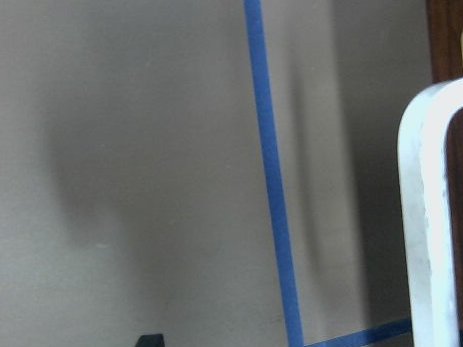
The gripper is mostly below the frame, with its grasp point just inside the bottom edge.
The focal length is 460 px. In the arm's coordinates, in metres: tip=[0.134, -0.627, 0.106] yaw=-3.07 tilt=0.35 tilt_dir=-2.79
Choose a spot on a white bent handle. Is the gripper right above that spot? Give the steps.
White bent handle: pixel (427, 117)
Where the gripper would land: (227, 274)
Offset right in the image: about 0.023 m
Offset up in the image: about 0.075 m
Image right, in the arm's axes = (cos(yaw), sin(yaw)) = (cos(-3.07), sin(-3.07)) = (-0.997, -0.072)
Image up, in the arm's axes = (-sin(yaw), cos(yaw)) = (0.072, -0.997)
Move = offset right * image right + offset up * image up = 0.023 * (-0.997, -0.072) + 0.075 * (0.072, -0.997) = (-0.018, -0.076) m
Target = tip + move = (0.134, -0.627) + (-0.018, -0.076) = (0.116, -0.703) m
Distance to move = sqrt((-0.018)^2 + (-0.076)^2) = 0.078 m
Lined up (within 0.02 m)? 0.078 >= 0.02, so no
